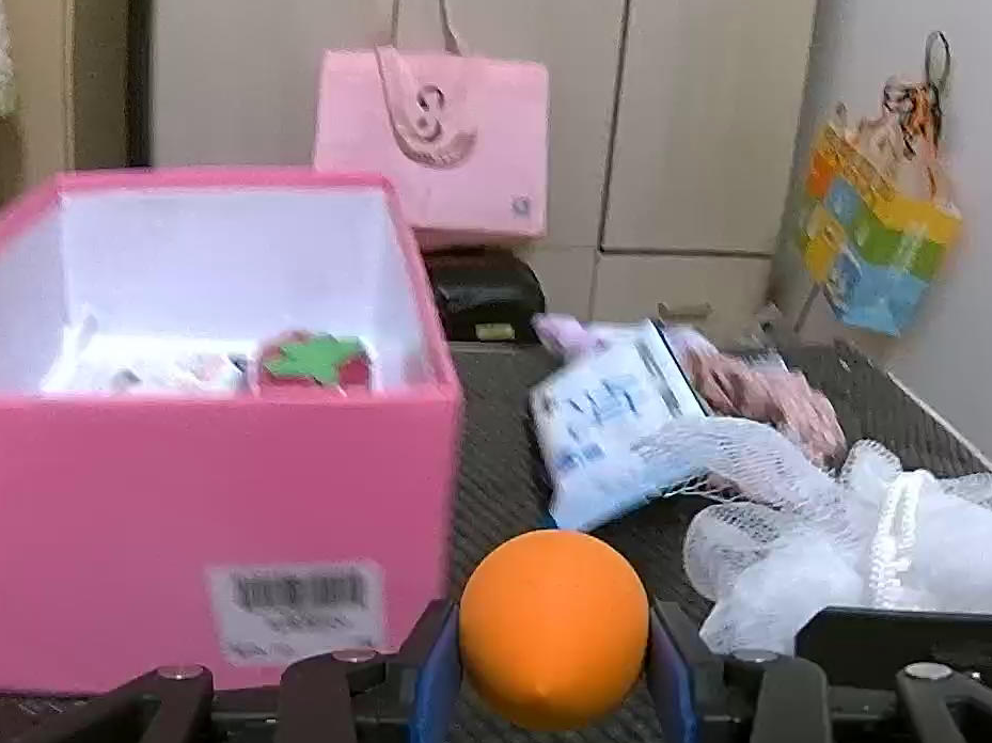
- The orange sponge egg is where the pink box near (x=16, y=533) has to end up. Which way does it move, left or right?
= right
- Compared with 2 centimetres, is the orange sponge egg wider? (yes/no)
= Yes
